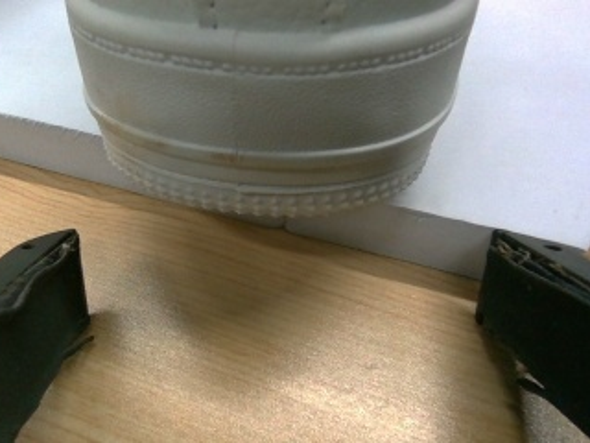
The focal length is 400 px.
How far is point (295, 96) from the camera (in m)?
0.060
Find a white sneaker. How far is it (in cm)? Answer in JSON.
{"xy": [270, 102], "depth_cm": 6.1}
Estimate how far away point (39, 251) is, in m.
0.075
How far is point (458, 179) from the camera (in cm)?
10.3
